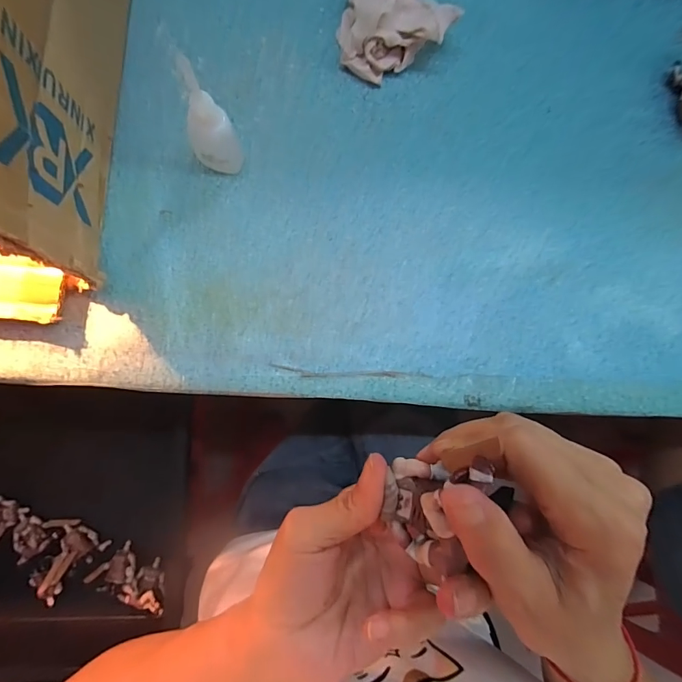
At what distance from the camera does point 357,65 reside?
300 mm

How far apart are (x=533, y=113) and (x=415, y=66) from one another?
10.1 centimetres

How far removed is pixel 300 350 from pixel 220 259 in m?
0.089

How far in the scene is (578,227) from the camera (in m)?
0.318

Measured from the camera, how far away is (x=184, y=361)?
28.1 cm

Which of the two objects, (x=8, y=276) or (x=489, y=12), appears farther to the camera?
(x=489, y=12)

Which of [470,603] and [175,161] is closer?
[470,603]

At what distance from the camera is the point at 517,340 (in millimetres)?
304

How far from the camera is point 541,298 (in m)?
0.306

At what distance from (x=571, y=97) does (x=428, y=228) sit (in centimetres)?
16.5

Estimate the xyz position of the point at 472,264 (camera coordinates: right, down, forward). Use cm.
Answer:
(10.1, -5.9, 30.6)

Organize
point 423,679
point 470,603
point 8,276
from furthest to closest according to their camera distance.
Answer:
1. point 8,276
2. point 423,679
3. point 470,603

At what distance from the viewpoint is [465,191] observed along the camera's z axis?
0.311 metres

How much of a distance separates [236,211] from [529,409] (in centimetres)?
26.4

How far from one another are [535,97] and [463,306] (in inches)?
7.17

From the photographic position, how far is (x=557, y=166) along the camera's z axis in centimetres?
32.2

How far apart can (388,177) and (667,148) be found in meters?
0.231

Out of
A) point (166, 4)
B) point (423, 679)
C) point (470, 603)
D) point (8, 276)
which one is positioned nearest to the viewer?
point (470, 603)

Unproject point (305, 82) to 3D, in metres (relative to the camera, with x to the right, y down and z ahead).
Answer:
(-0.028, -0.201, 0.307)

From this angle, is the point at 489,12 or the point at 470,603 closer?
the point at 470,603

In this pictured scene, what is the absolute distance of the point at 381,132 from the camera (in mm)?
308

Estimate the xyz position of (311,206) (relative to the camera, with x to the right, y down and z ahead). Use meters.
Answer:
(-0.022, -0.102, 0.299)

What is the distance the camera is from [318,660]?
0.171 metres
